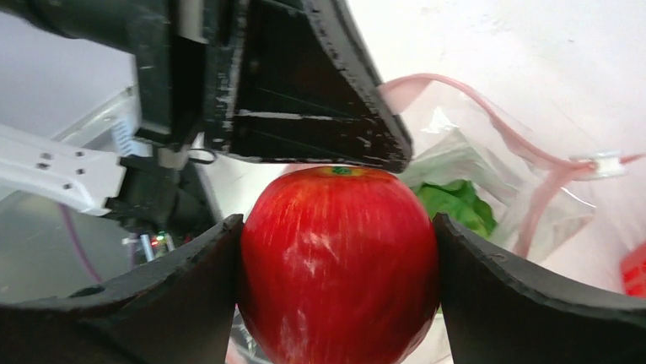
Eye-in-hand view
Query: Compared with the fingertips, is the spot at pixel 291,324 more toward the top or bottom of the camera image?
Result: Bottom.
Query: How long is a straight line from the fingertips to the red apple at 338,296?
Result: About 4.9 centimetres.
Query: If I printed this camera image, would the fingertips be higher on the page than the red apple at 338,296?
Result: Yes.
